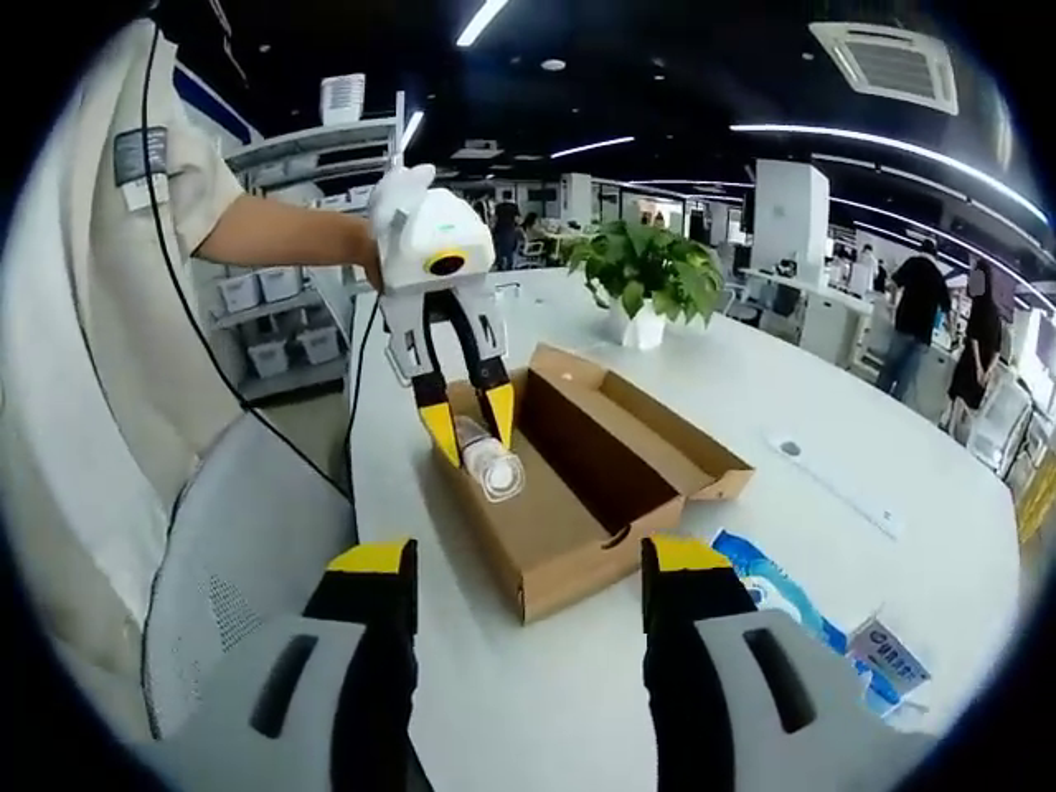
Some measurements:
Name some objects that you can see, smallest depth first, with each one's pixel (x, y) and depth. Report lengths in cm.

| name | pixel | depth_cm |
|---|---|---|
| blue plastic package | [768, 584] | 21.5 |
| brown cardboard box | [608, 467] | 35.2 |
| green potted plant | [647, 276] | 67.4 |
| metal shelving rack | [339, 315] | 111.7 |
| white plastic bin | [278, 284] | 178.8 |
| white plastic bin | [269, 358] | 205.9 |
| white plastic bin | [320, 345] | 223.9 |
| gray mesh chair | [735, 306] | 290.7 |
| gray mesh chair | [532, 254] | 540.2 |

